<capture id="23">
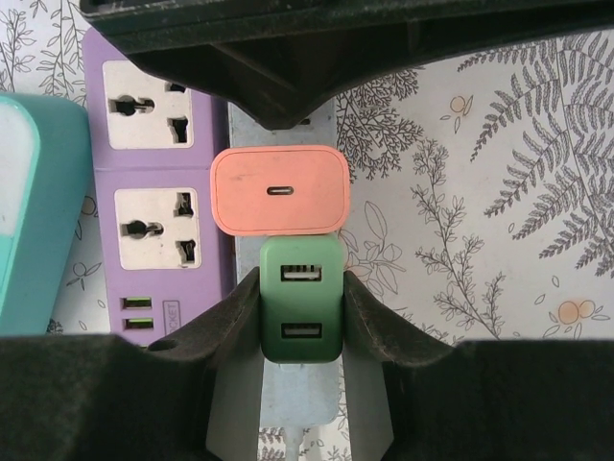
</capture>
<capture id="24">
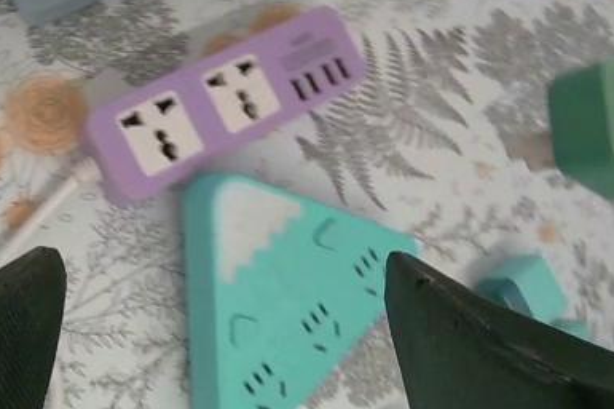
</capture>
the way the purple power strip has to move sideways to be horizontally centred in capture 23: right.
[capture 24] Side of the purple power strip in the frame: left.
